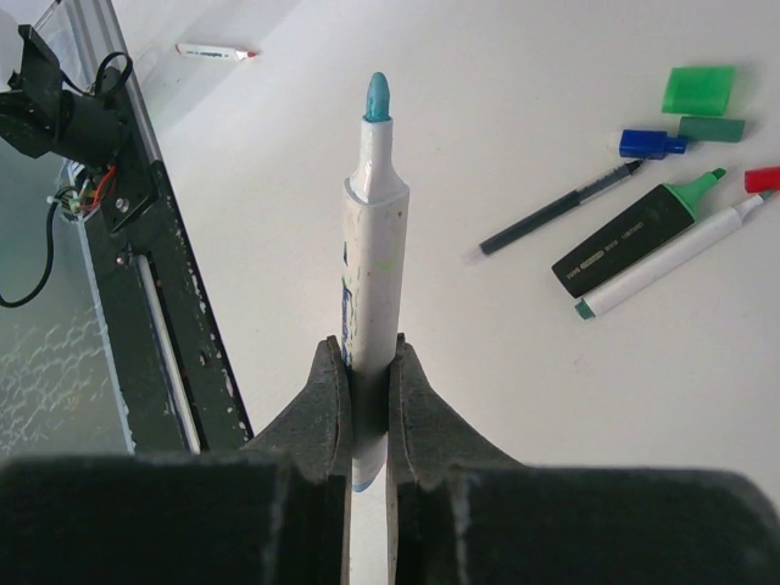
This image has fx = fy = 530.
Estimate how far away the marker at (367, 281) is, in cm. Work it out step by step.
Physical size: about 1.2 cm
Edge pixels: (342, 281), (401, 282)
Size in the image = sqrt((401 - 342)^2 + (282 - 281)^2) = 59 px
Depth = focal length * physical size / size in the image = 530 * 1.2 / 59 = 10.8 cm
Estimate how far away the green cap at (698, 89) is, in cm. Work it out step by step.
Physical size: about 2.6 cm
Edge pixels: (698, 67), (698, 115)
Size in the image = 115 - 67 = 48 px
Depth = focal length * physical size / size in the image = 530 * 2.6 / 48 = 28.7 cm
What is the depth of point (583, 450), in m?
0.286
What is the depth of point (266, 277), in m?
0.423
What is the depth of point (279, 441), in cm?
8.1
